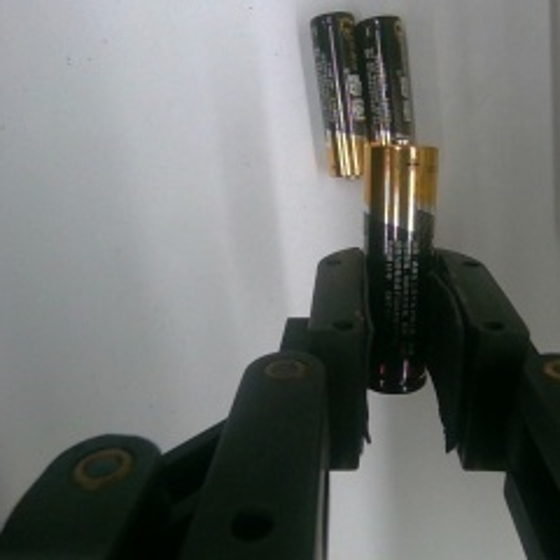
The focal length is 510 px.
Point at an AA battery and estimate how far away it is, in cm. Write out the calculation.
Pixel: (334, 40)
Opposite edges: (321, 98), (363, 93)
Apparent span = √((363 - 321)² + (98 - 93)²) = 42 px
Actual span ≈ 1.3 cm
Distance = focal length · actual span / apparent span = 510 · 1.3 / 42 = 15.8 cm
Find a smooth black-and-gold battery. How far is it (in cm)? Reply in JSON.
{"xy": [400, 173], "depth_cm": 8.4}
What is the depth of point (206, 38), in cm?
16.0
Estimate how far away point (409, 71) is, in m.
0.169
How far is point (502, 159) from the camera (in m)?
0.179
